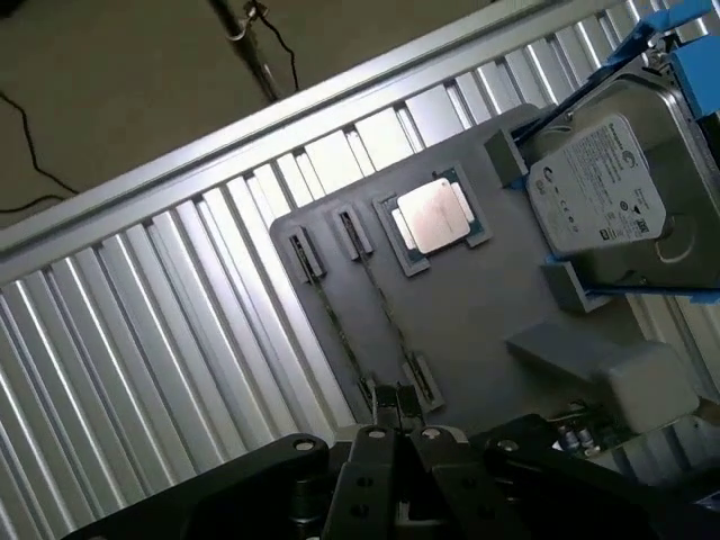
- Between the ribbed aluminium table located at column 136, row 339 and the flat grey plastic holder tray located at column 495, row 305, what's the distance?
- Going straight from the ribbed aluminium table located at column 136, row 339 to the flat grey plastic holder tray located at column 495, row 305 covers 25.7 centimetres.
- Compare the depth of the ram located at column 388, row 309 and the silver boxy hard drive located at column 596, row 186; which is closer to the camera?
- When the ram located at column 388, row 309 and the silver boxy hard drive located at column 596, row 186 are compared by distance to the camera, the closer is the silver boxy hard drive.
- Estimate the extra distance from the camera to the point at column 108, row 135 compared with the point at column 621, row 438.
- Seen from the camera, the point at column 108, row 135 lies further off than the point at column 621, row 438 by about 91.1 centimetres.
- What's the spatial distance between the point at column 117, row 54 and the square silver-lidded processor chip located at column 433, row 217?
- The estimated distance from the square silver-lidded processor chip located at column 433, row 217 to the point at column 117, row 54 is 122.4 centimetres.
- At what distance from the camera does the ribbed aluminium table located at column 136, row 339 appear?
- The camera is separated from the ribbed aluminium table located at column 136, row 339 by 31.9 centimetres.
